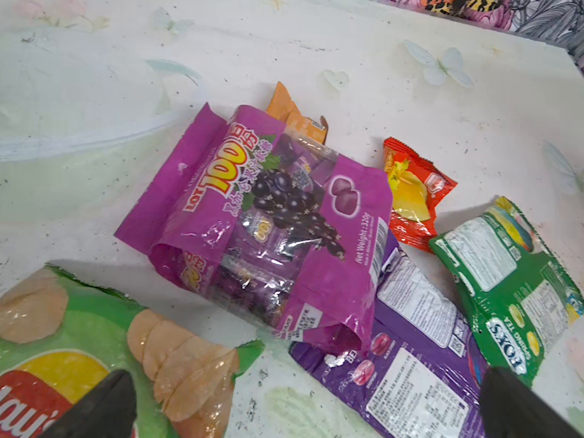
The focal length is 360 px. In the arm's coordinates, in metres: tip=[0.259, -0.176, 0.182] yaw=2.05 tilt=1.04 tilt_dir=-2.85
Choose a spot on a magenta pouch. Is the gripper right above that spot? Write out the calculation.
Magenta pouch: pixel (257, 218)
Spot straight below the gripper: (234, 410)
Offset right in the picture ≈ -0.003 m
Offset up in the picture ≈ 0.100 m
Picture right, in the arm's axes = (cos(yaw), sin(yaw)) = (cos(2.05), sin(2.05)) = (-0.461, 0.887)
Picture up, in the arm's axes = (-sin(yaw), cos(yaw)) = (-0.887, -0.461)
Move = offset right * picture right + offset up * picture up = -0.003 * (-0.461, 0.887) + 0.100 * (-0.887, -0.461) = (-0.087, -0.049) m
Target = tip + move = (0.259, -0.176) + (-0.087, -0.049) = (0.172, -0.225) m
Length of the move = sqrt((-0.087)^2 + (-0.049)^2) = 0.100 m
Lined up (within 0.02 m)? 0.100 >= 0.02, so no
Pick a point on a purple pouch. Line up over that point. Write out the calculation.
Purple pouch: pixel (409, 383)
Spot straight below the gripper: (234, 410)
Offset right in the picture ≈ 0.118 m
Offset up in the picture ≈ 0.015 m
Picture right, in the arm's axes = (cos(yaw), sin(yaw)) = (cos(2.05), sin(2.05)) = (-0.461, 0.887)
Picture up, in the arm's axes = (-sin(yaw), cos(yaw)) = (-0.887, -0.461)
Move = offset right * picture right + offset up * picture up = 0.118 * (-0.461, 0.887) + 0.015 * (-0.887, -0.461) = (-0.068, 0.098) m
Target = tip + move = (0.259, -0.176) + (-0.068, 0.098) = (0.191, -0.078) m
Length of the move = sqrt((-0.068)^2 + 0.098^2) = 0.119 m
Lined up to begin with (within 0.02 m)? 0.119 >= 0.02, so no
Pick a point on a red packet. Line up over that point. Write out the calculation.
Red packet: pixel (420, 185)
Spot straight below the gripper: (234, 410)
Offset right in the picture ≈ 0.163 m
Offset up in the picture ≈ 0.183 m
Picture right, in the arm's axes = (cos(yaw), sin(yaw)) = (cos(2.05), sin(2.05)) = (-0.461, 0.887)
Picture up, in the arm's axes = (-sin(yaw), cos(yaw)) = (-0.887, -0.461)
Move = offset right * picture right + offset up * picture up = 0.163 * (-0.461, 0.887) + 0.183 * (-0.887, -0.461) = (-0.237, 0.060) m
Target = tip + move = (0.259, -0.176) + (-0.237, 0.060) = (0.022, -0.116) m
Length of the move = sqrt((-0.237)^2 + 0.060^2) = 0.244 m
Lined up to begin with (within 0.02 m)? 0.244 >= 0.02, so no
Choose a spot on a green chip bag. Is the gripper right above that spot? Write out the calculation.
Green chip bag: pixel (522, 300)
Spot straight below the gripper: (234, 410)
Offset right in the picture ≈ 0.241 m
Offset up in the picture ≈ 0.079 m
Picture right, in the arm's axes = (cos(yaw), sin(yaw)) = (cos(2.05), sin(2.05)) = (-0.461, 0.887)
Picture up, in the arm's axes = (-sin(yaw), cos(yaw)) = (-0.887, -0.461)
Move = offset right * picture right + offset up * picture up = 0.241 * (-0.461, 0.887) + 0.079 * (-0.887, -0.461) = (-0.181, 0.177) m
Target = tip + move = (0.259, -0.176) + (-0.181, 0.177) = (0.078, 0.001) m
Length of the move = sqrt((-0.181)^2 + 0.177^2) = 0.253 m
Lined up (within 0.02 m)? 0.253 >= 0.02, so no
